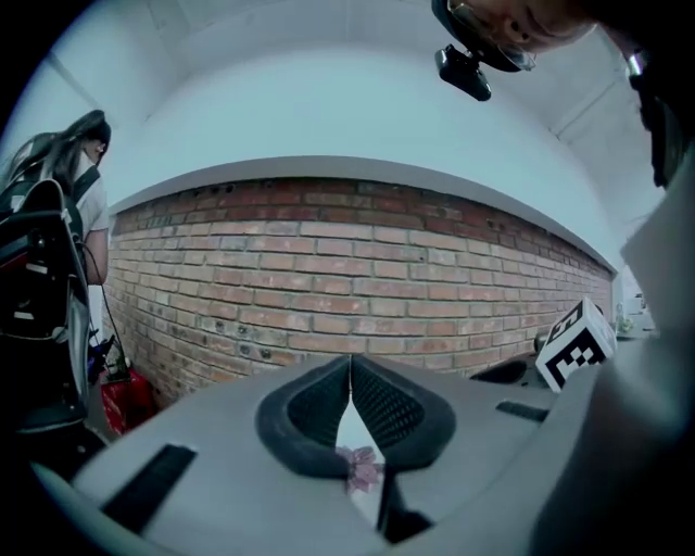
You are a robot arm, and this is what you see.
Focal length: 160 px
I want to know how far the surface at (x=440, y=196) is from the camera.
a: 168 centimeters b: 95 centimeters c: 30 centimeters d: 54 centimeters
Answer: d
Quick one: depth of the surface at (x=293, y=135)?
a: 353 centimeters b: 170 centimeters c: 39 centimeters d: 82 centimeters
Answer: c
Can you tell how far the surface at (x=442, y=341) is from the camera?
a: 87 centimeters b: 47 centimeters
Answer: b
What's the distance from my viewpoint to the surface at (x=281, y=225)?
a: 50 centimeters b: 33 centimeters c: 21 centimeters d: 77 centimeters
Answer: a
Camera-wise, the surface at (x=371, y=168) or the surface at (x=261, y=382), which is closer?
a: the surface at (x=261, y=382) b: the surface at (x=371, y=168)
Answer: a
Give me the depth of the surface at (x=272, y=335).
a: 21 centimeters b: 46 centimeters
Answer: b
